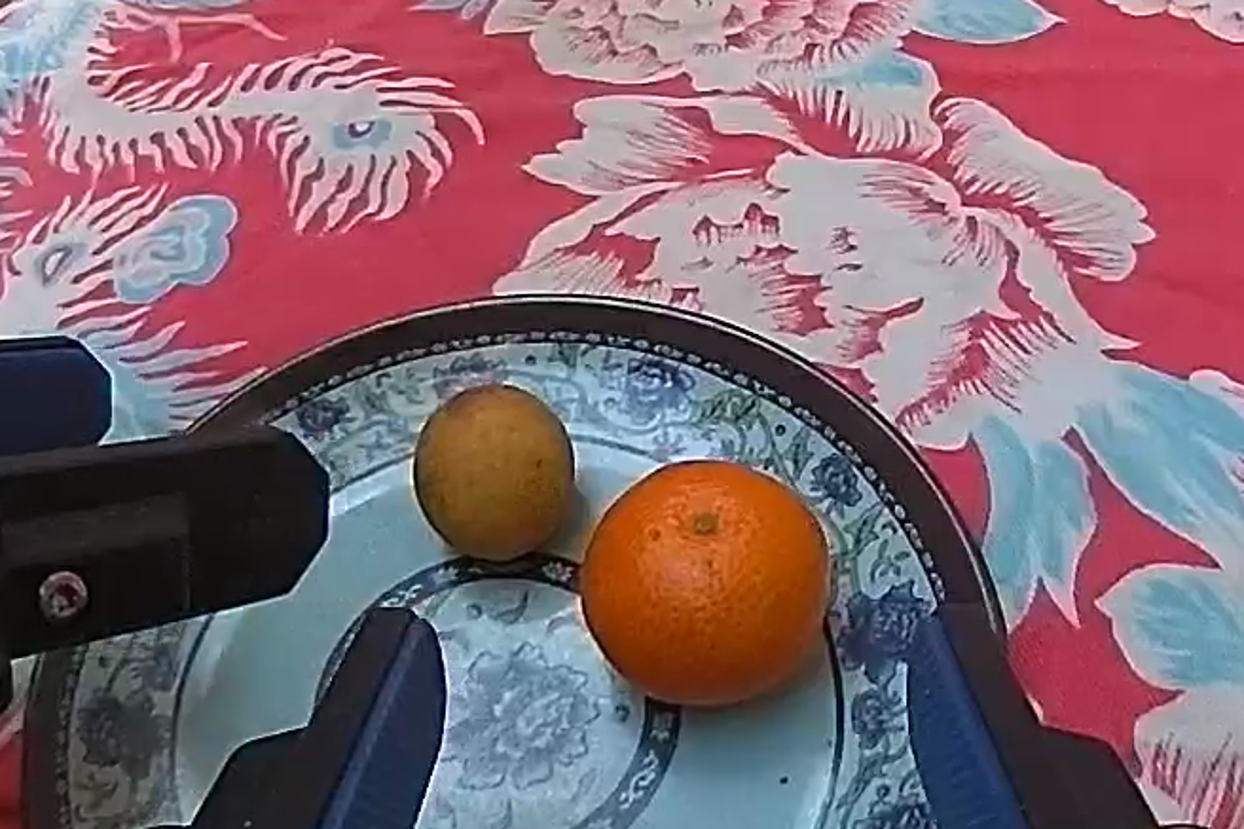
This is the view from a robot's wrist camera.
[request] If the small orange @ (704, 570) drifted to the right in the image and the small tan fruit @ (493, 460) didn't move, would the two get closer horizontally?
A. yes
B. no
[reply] B
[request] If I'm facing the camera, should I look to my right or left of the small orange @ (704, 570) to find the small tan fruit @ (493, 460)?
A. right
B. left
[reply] A
